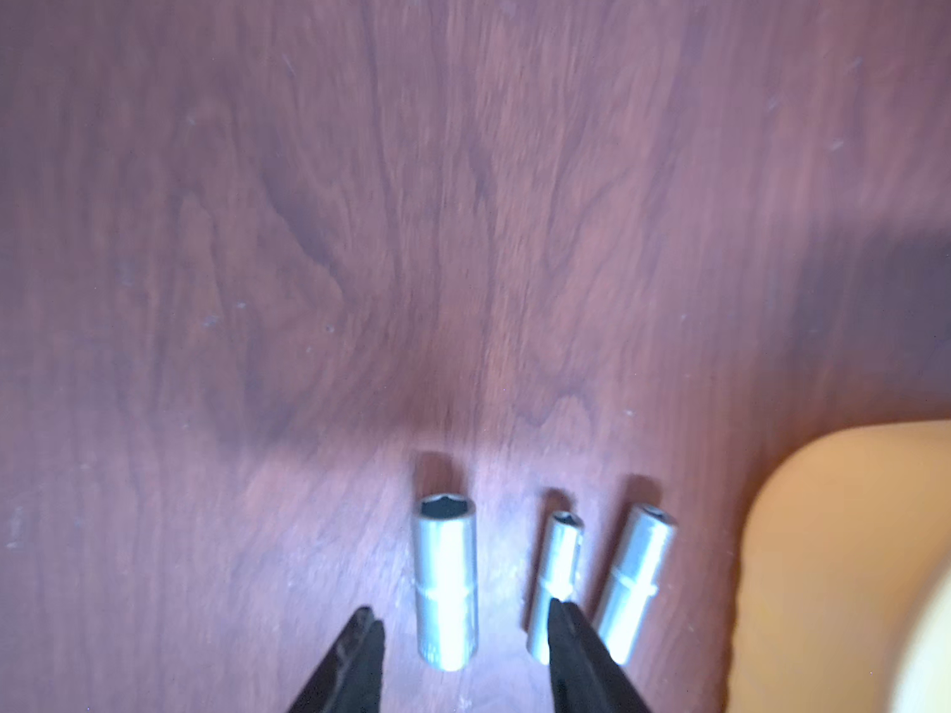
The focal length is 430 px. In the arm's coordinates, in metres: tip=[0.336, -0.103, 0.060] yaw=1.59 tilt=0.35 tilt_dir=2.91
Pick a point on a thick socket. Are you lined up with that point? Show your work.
Thick socket: pixel (443, 577)
Going straight down, the gripper lands at: (463, 538)
Error right in the image: about -0.006 m
Error up in the image: about -0.011 m
Image right, in the arm's axes = (cos(yaw), sin(yaw)) = (cos(1.59), sin(1.59)) = (-0.019, 1.000)
Image up, in the arm's axes = (-sin(yaw), cos(yaw)) = (-1.000, -0.019)
Move = error right * image right + error up * image up = -0.006 * (-0.019, 1.000) + (-0.011) * (-1.000, -0.019) = (0.011, -0.006) m
Target = tip + move = (0.336, -0.103) + (0.011, -0.006) = (0.347, -0.109) m
Length of the move = sqrt(0.011^2 + (-0.006)^2) = 0.013 m
Lined up (within 0.02 m)? 0.013 < 0.02, so yes
